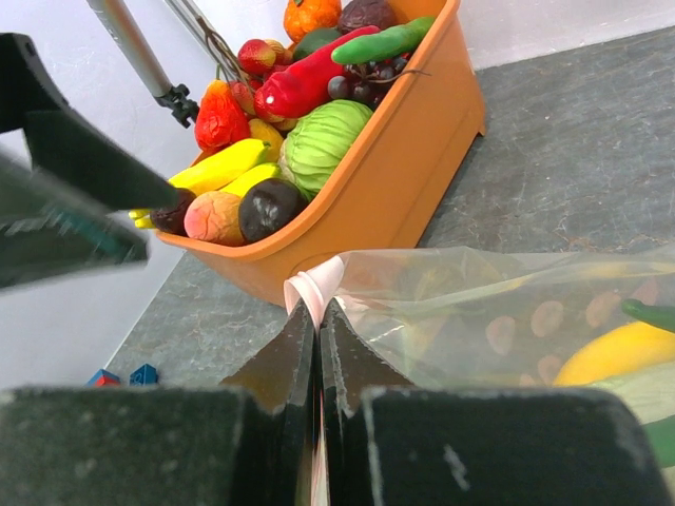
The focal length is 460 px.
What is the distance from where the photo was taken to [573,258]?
0.39 metres

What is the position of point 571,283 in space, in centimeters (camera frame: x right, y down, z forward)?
(19.4, 2.5, 38.3)

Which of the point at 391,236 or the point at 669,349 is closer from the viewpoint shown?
the point at 669,349

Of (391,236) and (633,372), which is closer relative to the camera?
(633,372)

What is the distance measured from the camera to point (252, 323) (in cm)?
58.1

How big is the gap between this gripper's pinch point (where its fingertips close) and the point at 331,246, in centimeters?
23.8

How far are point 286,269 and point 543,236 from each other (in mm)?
241

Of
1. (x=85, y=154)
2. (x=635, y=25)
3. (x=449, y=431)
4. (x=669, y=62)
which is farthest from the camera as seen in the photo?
(x=635, y=25)

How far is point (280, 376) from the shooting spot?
8.3 cm

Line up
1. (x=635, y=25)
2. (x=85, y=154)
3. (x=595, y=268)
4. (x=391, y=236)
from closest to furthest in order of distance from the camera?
(x=85, y=154)
(x=595, y=268)
(x=391, y=236)
(x=635, y=25)

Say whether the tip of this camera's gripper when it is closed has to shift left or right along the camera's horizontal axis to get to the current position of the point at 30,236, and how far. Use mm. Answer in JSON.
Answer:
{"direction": "left", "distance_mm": 112}

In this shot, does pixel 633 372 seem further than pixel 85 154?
Yes

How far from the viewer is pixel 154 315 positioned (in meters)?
0.73

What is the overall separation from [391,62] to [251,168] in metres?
0.17

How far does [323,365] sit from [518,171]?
0.46m

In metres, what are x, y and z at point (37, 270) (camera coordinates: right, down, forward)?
(-0.119, 0.007, 0.177)

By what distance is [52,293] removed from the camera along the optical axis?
0.72 m

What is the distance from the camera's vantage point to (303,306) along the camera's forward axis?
131mm

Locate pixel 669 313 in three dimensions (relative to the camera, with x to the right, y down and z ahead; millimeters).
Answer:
(226, 41, 315)

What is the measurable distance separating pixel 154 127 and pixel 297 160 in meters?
0.55

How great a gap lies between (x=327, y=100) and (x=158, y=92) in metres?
0.30

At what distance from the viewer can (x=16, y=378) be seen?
0.69 metres

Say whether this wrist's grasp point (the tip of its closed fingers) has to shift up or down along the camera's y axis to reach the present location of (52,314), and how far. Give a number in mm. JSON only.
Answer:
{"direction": "down", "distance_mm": 84}

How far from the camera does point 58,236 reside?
0.17 m

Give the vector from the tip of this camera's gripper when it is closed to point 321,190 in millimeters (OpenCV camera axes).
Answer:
(-6, -67, 210)

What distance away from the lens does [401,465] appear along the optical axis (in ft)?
0.10

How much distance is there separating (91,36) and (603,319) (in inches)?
32.71
